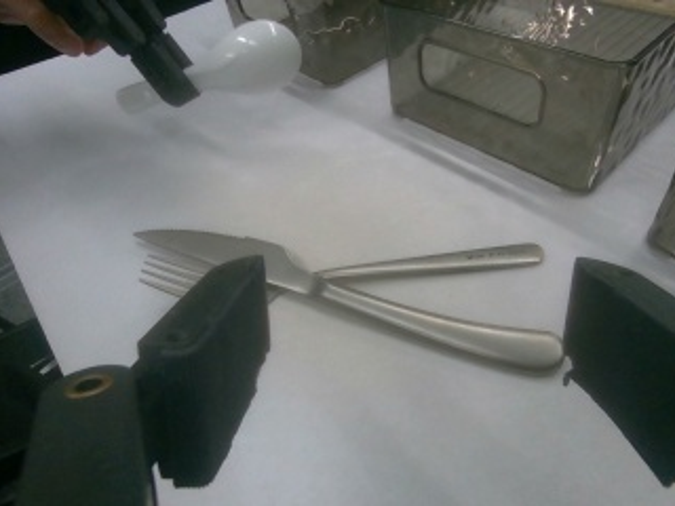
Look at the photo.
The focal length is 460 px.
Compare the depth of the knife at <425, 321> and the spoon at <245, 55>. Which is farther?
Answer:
the spoon
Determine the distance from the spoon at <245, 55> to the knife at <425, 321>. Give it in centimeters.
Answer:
around 20 centimeters
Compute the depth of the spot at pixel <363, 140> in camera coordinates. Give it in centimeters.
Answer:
around 31 centimeters
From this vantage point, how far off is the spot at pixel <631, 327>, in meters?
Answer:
around 0.08 meters
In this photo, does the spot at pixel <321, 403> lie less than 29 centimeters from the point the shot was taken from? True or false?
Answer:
true
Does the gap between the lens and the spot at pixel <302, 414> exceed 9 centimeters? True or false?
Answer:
true
